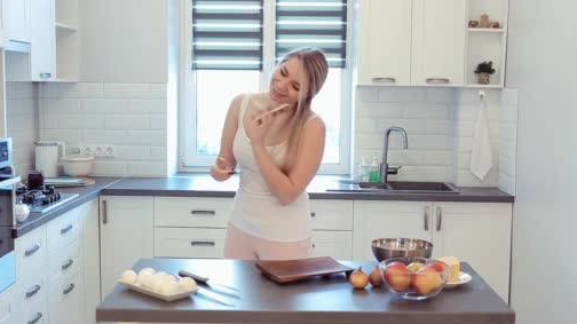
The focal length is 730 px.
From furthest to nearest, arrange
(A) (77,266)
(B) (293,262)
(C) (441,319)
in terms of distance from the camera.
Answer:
(A) (77,266) → (B) (293,262) → (C) (441,319)

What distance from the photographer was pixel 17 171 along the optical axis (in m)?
4.38

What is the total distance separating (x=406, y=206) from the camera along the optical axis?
424 cm

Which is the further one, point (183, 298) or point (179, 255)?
point (179, 255)

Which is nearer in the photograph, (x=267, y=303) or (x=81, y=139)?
(x=267, y=303)

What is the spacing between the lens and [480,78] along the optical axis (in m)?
4.49

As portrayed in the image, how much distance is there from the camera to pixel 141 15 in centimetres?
464

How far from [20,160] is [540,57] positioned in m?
3.04

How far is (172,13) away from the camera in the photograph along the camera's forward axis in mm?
4744

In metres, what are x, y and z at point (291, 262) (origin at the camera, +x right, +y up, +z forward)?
(0.01, -0.33, 2.37)

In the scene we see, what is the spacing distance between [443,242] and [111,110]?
7.36 feet

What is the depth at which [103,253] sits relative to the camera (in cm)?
429

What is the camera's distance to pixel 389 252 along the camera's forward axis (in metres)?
2.33

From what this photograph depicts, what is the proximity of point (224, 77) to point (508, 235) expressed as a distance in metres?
2.17

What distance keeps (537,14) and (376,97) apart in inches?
48.1

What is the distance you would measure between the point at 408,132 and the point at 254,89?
43.4 inches

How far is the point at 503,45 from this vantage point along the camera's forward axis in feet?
14.6

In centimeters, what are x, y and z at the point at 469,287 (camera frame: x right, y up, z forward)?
(55, -38, 220)

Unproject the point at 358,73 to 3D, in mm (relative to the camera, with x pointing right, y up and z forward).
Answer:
(432, 541, 4481)

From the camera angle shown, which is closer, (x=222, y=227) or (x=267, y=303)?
(x=267, y=303)

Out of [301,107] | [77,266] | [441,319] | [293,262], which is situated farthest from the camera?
[77,266]

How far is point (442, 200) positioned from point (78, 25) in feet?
8.20

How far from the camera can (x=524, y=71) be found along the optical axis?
4029 mm
